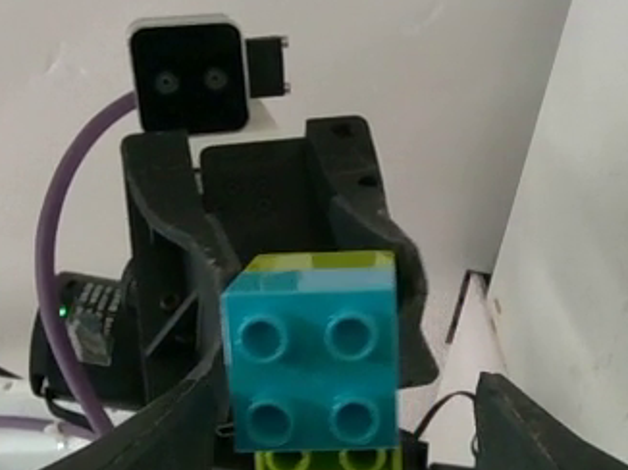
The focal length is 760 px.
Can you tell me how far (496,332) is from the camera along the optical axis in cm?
67.9

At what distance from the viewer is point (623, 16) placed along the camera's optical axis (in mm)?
497

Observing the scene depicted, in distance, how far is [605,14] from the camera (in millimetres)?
532

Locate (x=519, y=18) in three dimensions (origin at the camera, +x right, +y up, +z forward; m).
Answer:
(0.188, 0.197, 0.697)

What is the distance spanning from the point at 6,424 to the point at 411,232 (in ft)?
1.487

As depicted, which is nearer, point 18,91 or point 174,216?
point 174,216

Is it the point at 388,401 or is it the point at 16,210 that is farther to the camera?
the point at 16,210

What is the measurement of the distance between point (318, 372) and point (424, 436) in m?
0.758

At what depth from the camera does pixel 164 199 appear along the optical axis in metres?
0.234

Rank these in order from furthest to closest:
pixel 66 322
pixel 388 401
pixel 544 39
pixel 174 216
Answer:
pixel 544 39 → pixel 66 322 → pixel 174 216 → pixel 388 401

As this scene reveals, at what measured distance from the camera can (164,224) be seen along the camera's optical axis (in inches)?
8.47

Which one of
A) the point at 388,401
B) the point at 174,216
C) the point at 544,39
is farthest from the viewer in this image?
the point at 544,39

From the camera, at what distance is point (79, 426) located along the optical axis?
426mm

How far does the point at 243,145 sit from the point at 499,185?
53.0 cm

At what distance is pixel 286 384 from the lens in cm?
12.6

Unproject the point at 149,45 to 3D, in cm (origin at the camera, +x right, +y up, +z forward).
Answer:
(-5.9, 6.8, 28.4)

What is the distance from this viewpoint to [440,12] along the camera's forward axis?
69.8 cm

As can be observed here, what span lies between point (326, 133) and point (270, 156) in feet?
0.075

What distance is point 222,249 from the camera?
185mm

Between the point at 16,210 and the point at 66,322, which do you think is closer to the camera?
the point at 66,322

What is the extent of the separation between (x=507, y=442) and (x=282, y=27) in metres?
0.637

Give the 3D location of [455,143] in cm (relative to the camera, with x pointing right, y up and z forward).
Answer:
(14.0, 8.9, 74.8)

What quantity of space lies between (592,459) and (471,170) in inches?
26.86
